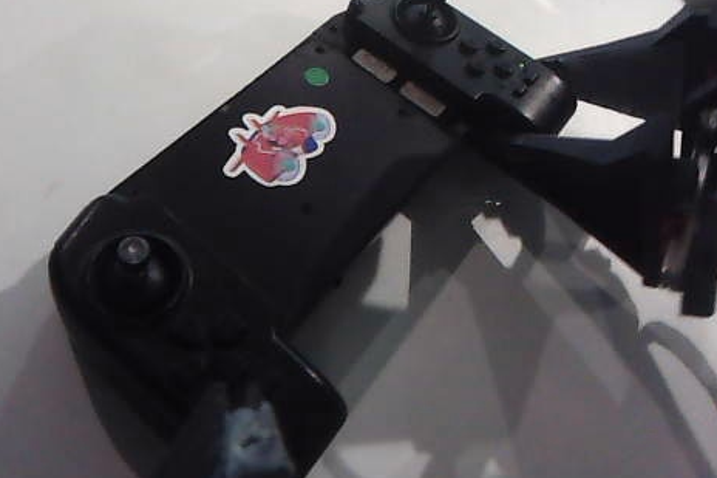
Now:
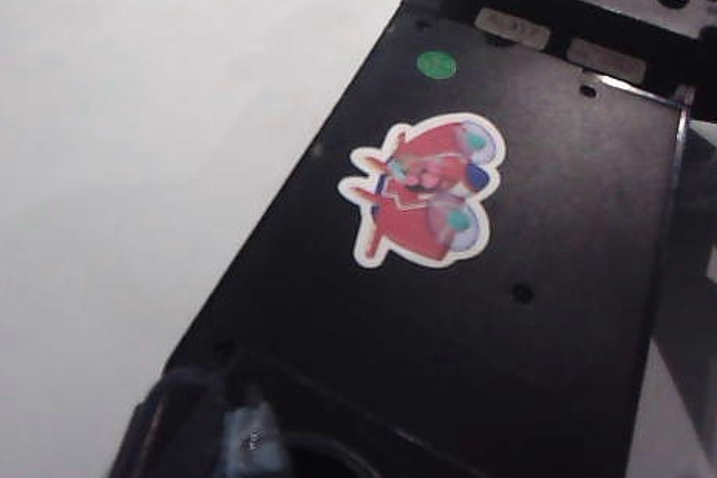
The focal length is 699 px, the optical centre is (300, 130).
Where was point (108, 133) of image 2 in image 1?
[181, 5]
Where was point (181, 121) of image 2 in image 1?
[221, 12]
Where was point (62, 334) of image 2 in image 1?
[122, 78]
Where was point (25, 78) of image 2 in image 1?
out of view
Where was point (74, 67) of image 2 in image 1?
out of view
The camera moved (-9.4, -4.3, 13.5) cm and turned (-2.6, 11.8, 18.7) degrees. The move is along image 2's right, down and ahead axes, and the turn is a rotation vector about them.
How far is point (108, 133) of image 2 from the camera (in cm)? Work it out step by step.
Same point in image 1: (181, 5)
Lens distortion: small
With the camera's turn undone = (181, 5) rotated by (2.6, -11.8, -18.7) degrees = (-17, 36)
Disparity in x = -17 - 108 = -125 px
Pixels from centre = -17 - 300 = -317 px
Depth = (focal length · move right - pixels from centre · move ahead) / disparity = (699 · (-9.4) - (-317) · 13.5) / (-125) = (-6570.6 - (-4279.5)) / (-125) = -2291.1 / (-125) = 18.3 cm
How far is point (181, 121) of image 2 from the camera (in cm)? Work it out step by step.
Same point in image 1: (221, 12)
Lens distortion: small
With the camera's turn undone = (221, 12) rotated by (2.6, -11.8, -18.7) degrees = (29, 30)
Disparity in x = 29 - 181 = -152 px
Pixels from centre = 29 - 300 = -271 px
Depth = (focal length · move right - pixels from centre · move ahead) / disparity = (699 · (-9.4) - (-271) · 13.5) / (-152) = (-6570.6 - (-3658.5)) / (-152) = -2912.1 / (-152) = 19.2 cm
